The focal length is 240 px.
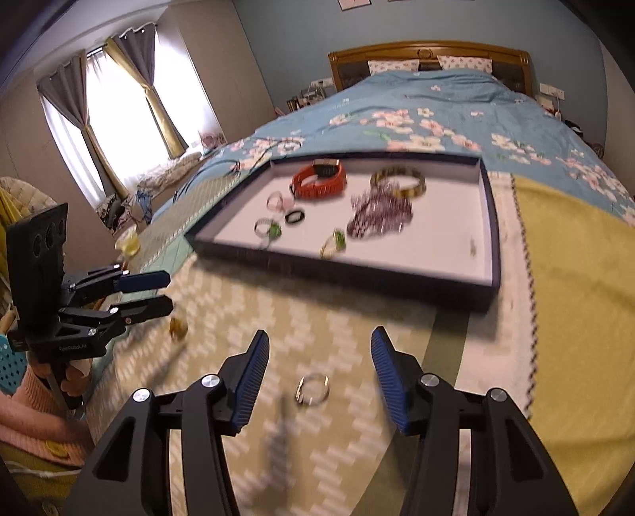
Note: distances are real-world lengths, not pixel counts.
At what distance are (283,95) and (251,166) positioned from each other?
228.3 centimetres

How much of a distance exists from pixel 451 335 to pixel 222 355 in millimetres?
158

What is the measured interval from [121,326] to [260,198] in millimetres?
244

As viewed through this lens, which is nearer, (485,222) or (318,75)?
(485,222)

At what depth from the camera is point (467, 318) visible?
133 millimetres

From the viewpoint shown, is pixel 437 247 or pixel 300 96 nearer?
pixel 437 247

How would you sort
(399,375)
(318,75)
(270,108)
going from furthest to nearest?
(270,108) → (318,75) → (399,375)

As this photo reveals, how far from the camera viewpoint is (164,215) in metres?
0.42

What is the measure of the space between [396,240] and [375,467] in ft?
0.55

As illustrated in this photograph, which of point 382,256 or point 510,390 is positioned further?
point 382,256

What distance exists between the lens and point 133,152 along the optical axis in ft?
5.42

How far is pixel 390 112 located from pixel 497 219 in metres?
0.72

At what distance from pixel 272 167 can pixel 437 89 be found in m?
1.43

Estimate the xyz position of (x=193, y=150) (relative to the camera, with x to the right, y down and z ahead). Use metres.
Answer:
(-1.308, -1.302, 2.071)

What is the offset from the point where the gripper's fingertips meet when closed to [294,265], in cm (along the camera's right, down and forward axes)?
(-1.9, -4.4, 5.2)

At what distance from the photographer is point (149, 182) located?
1701 mm

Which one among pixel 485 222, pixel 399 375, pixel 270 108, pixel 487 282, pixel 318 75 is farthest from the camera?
pixel 270 108

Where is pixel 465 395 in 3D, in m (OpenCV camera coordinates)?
(0.053, 0.044, 0.069)

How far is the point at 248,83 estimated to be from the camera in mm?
2027

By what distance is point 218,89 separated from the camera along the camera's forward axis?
1.80 meters

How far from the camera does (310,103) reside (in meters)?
2.05

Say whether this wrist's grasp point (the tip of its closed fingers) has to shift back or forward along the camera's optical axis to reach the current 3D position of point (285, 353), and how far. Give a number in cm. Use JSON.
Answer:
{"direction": "forward", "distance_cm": 2.5}

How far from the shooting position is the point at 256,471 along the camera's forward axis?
4.03 inches

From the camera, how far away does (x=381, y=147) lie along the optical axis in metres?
0.47

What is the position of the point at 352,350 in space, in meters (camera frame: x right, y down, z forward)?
(0.020, 0.046, 0.144)

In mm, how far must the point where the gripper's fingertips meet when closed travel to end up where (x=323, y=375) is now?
25

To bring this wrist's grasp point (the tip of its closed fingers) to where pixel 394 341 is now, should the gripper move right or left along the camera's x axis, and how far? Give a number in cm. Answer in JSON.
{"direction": "right", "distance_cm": 4.5}
